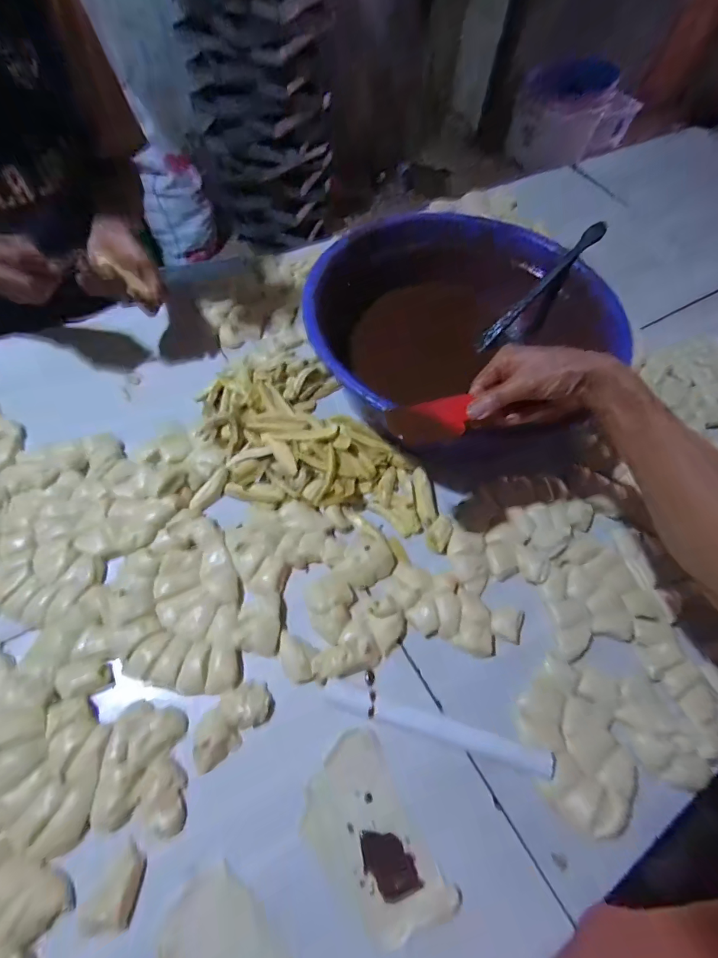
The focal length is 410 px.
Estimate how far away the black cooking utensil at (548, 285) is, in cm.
61.7
